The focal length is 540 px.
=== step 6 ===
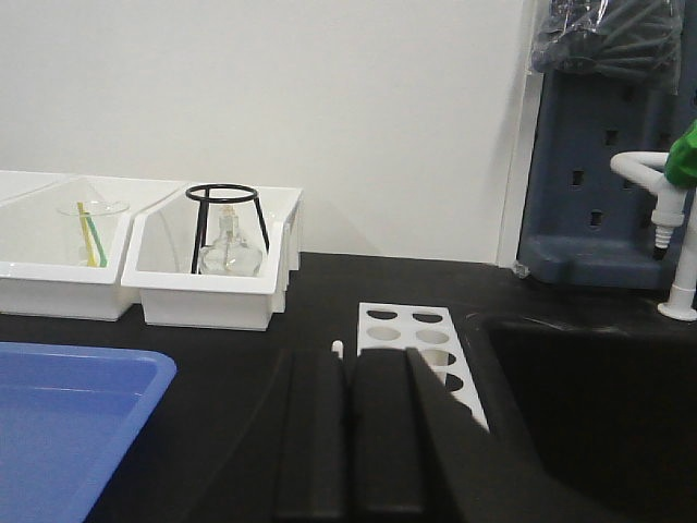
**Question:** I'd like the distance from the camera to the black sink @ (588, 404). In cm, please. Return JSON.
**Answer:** {"value_cm": 61}

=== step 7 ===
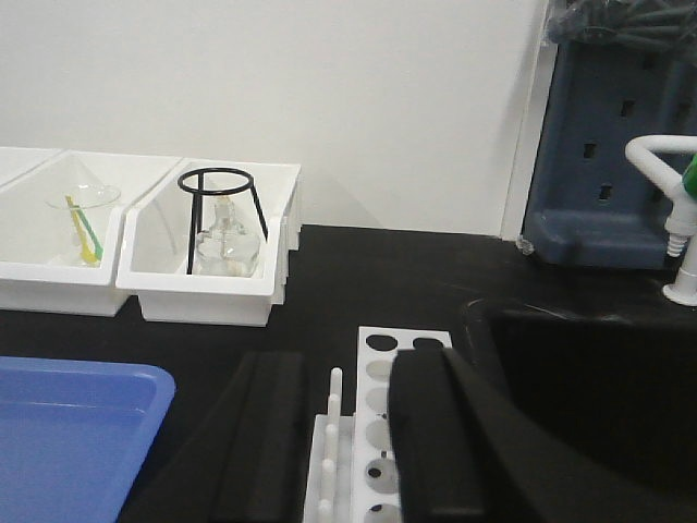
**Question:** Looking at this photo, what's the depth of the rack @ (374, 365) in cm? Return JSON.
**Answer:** {"value_cm": 37}

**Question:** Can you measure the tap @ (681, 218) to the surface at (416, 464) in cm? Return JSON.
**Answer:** {"value_cm": 45}

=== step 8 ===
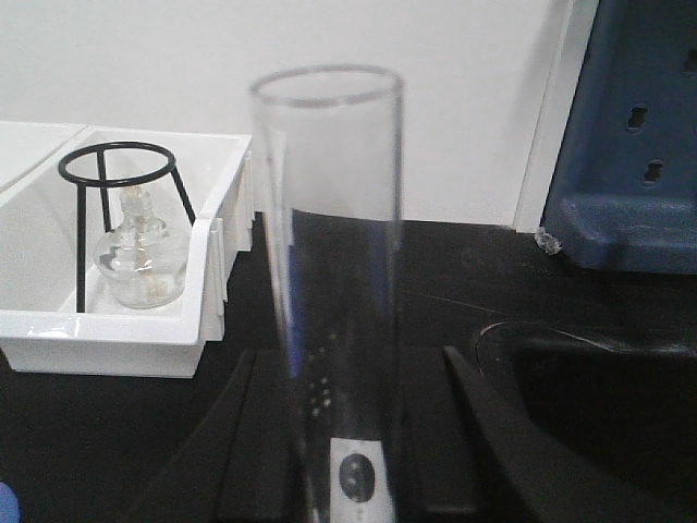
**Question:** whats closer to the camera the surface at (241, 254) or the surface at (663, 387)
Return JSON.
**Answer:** {"value": "surface at (663, 387)"}

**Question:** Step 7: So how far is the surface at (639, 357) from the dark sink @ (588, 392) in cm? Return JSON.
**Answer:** {"value_cm": 7}

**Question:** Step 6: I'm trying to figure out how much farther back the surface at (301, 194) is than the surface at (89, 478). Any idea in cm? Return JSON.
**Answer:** {"value_cm": 40}

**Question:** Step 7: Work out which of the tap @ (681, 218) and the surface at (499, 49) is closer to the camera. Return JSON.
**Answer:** {"value": "tap @ (681, 218)"}

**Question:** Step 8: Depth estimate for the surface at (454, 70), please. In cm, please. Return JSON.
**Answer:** {"value_cm": 54}

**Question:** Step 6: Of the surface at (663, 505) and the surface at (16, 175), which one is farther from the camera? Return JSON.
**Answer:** {"value": "surface at (16, 175)"}

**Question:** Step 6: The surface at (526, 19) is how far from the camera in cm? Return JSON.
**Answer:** {"value_cm": 71}

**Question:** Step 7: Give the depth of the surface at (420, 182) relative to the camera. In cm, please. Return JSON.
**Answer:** {"value_cm": 76}

